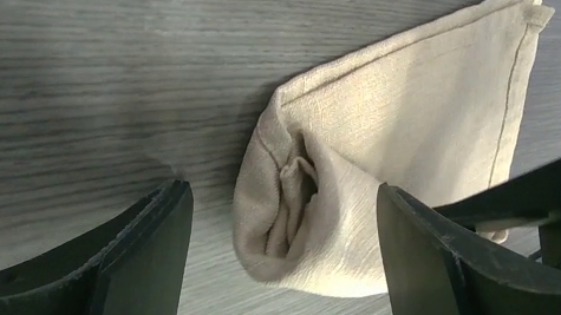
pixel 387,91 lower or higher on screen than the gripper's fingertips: higher
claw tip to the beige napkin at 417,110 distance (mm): 102
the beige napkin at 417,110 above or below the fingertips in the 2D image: above
